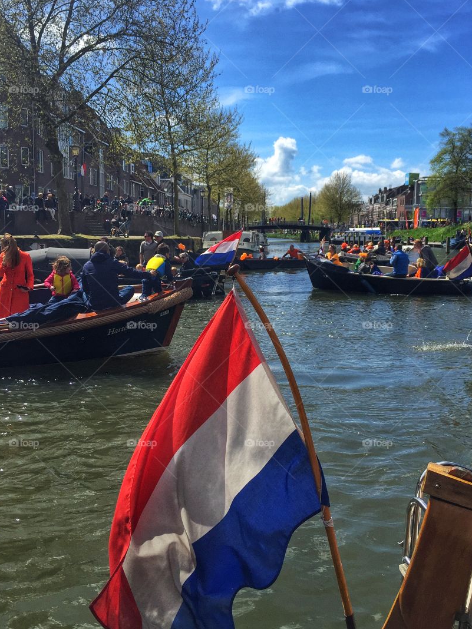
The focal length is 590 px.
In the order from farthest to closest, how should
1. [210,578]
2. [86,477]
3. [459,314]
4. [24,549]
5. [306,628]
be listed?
1. [459,314]
2. [86,477]
3. [24,549]
4. [306,628]
5. [210,578]

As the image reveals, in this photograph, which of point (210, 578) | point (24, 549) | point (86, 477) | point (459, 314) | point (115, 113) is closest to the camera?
point (210, 578)

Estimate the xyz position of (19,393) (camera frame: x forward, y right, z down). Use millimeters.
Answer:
(9228, -3332, 1204)

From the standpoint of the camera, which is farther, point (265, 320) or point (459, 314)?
point (459, 314)

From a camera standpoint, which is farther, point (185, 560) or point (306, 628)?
point (306, 628)

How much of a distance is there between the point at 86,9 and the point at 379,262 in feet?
62.1

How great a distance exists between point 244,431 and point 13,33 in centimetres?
2478

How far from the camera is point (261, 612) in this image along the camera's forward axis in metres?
4.17

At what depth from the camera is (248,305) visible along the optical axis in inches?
749

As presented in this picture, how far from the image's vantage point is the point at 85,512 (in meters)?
5.52

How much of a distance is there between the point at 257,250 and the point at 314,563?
122ft

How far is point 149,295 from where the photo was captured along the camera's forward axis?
1162 cm

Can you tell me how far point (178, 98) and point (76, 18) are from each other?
5180 millimetres

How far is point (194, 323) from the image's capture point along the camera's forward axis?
1611cm

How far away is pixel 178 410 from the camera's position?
9.91 ft

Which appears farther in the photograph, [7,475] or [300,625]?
[7,475]

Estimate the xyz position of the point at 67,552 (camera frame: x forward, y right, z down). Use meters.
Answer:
(4.89, -1.36, 1.92)

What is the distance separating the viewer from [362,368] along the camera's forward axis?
11.0 metres

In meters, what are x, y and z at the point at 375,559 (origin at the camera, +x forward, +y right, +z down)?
(4.73, 1.10, 1.93)

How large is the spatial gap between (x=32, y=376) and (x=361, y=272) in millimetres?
16301

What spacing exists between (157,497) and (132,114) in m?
24.2

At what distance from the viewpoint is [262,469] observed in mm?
2860

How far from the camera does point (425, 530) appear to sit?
7.57ft
